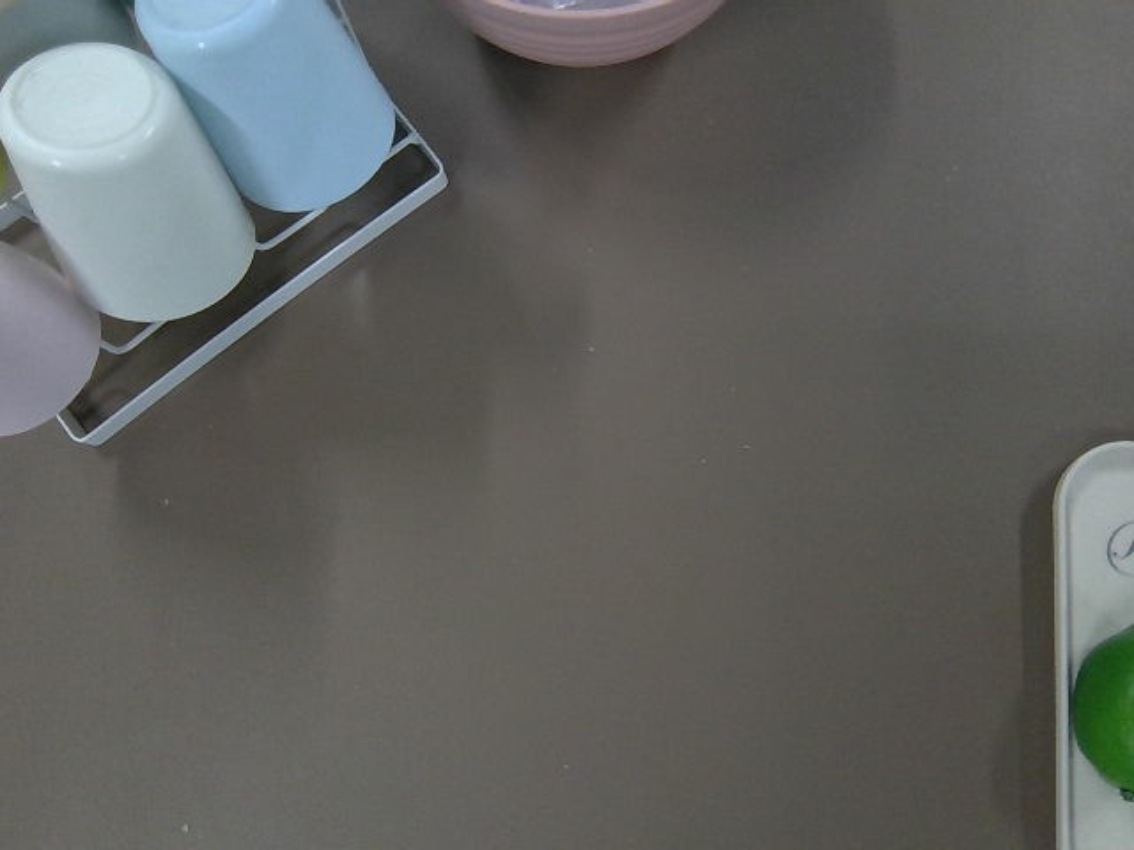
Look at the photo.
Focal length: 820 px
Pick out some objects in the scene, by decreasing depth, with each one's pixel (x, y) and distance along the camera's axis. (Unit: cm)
1. white metal cup rack: [137, 367]; 41.4 cm
2. white rectangular tray: [1094, 503]; 39.3 cm
3. pink bowl: [624, 32]; 35.7 cm
4. green fruit: [1102, 705]; 34.8 cm
5. light purple cup: [48, 335]; 30.7 cm
6. light blue cup: [295, 112]; 30.0 cm
7. white cup: [123, 183]; 27.4 cm

